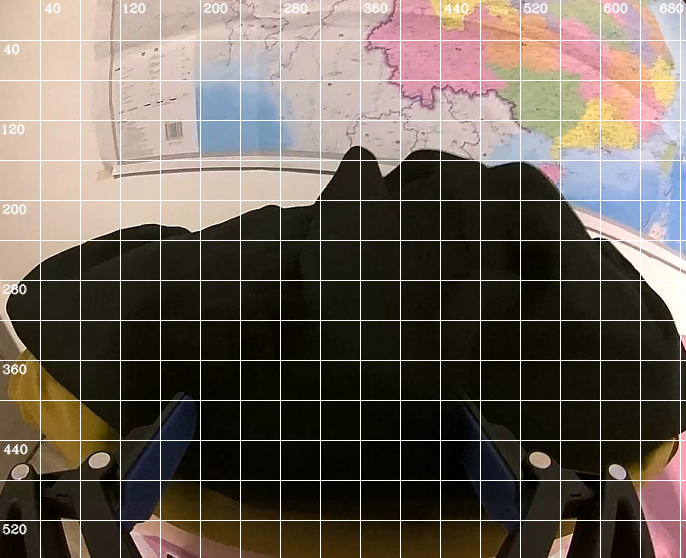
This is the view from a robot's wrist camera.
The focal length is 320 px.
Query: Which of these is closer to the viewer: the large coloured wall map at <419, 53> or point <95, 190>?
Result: the large coloured wall map at <419, 53>
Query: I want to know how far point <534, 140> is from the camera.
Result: approx. 24.2 centimetres
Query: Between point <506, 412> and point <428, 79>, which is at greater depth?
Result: point <428, 79>
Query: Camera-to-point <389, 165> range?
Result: approx. 28.5 centimetres
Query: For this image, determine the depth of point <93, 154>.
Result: approx. 31.1 centimetres
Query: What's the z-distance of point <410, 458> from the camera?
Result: approx. 9.7 centimetres
